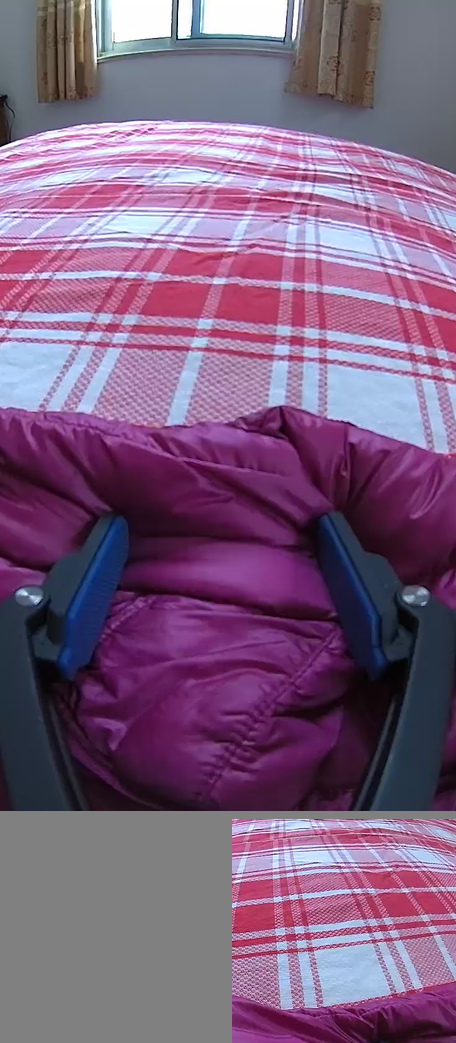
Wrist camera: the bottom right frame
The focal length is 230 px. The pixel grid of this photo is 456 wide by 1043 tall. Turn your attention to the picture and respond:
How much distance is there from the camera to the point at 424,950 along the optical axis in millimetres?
168

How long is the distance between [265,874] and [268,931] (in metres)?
0.092

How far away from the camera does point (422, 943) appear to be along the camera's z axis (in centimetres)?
17.4

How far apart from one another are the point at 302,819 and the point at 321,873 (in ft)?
0.816

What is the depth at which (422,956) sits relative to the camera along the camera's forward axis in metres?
0.163

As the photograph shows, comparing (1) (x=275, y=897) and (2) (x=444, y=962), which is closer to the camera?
(2) (x=444, y=962)

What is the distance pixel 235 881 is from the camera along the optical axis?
21.2 centimetres

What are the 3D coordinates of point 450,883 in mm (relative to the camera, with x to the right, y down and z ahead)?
(135, -63, 262)

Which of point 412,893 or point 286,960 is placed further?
point 412,893

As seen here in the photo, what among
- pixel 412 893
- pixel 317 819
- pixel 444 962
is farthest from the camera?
pixel 317 819

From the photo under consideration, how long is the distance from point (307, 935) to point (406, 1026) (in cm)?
9.2

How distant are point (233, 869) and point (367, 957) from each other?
0.181 meters

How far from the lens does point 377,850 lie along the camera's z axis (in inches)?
12.10

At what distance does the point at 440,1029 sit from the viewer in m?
0.107

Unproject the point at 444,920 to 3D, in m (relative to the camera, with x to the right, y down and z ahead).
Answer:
(0.095, -0.014, 0.202)

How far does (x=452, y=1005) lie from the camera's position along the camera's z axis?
4.50 inches

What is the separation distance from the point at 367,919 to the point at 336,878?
66mm

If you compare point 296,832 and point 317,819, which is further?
point 317,819

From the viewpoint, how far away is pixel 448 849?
0.380m

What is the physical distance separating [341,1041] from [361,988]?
0.142ft

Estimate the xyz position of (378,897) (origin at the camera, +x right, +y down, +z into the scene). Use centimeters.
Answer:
(3.3, -3.1, 21.2)

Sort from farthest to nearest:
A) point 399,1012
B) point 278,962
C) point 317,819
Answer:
1. point 317,819
2. point 278,962
3. point 399,1012

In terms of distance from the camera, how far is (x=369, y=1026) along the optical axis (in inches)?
4.07
